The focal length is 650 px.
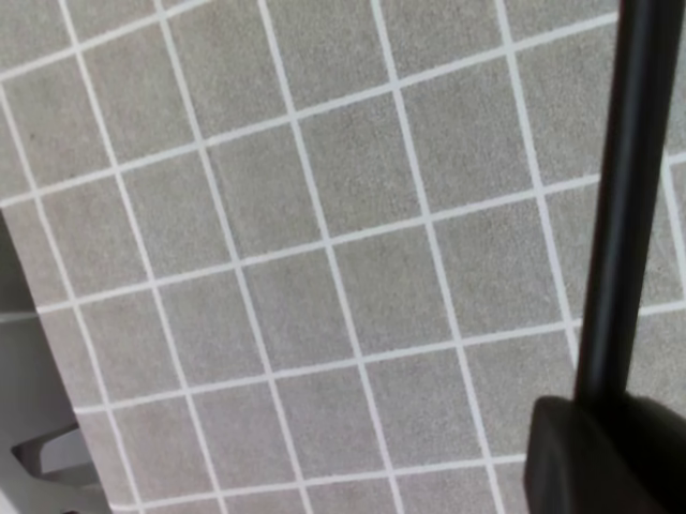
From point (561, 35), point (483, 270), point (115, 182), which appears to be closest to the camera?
point (561, 35)

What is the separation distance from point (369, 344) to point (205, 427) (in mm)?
82

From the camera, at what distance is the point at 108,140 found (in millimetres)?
254

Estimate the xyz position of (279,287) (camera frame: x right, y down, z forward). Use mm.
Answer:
(-21, 4, 252)

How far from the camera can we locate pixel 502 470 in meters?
0.248

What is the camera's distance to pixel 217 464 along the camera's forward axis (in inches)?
10.94

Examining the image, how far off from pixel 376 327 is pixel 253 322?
50mm

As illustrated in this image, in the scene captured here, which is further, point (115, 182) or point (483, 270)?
point (115, 182)

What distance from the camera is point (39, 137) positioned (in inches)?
10.25

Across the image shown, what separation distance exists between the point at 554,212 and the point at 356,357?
0.294 ft

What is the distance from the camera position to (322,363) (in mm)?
255

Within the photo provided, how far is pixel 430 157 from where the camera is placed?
0.227 meters

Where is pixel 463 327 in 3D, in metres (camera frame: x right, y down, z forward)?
(0.048, 0.019, 0.239)

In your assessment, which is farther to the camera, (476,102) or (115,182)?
(115,182)

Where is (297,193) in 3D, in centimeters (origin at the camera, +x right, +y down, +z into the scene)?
(-1.3, -3.1, 24.1)

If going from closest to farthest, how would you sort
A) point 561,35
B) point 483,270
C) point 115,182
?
point 561,35 → point 483,270 → point 115,182

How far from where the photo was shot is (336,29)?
22.4cm

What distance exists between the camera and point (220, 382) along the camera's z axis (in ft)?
0.880

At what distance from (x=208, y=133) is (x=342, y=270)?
7.1 cm

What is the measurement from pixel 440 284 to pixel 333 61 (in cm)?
8.7

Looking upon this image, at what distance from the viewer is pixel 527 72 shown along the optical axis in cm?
21.4

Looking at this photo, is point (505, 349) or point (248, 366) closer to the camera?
point (505, 349)

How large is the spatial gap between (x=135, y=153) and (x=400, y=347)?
0.126 m
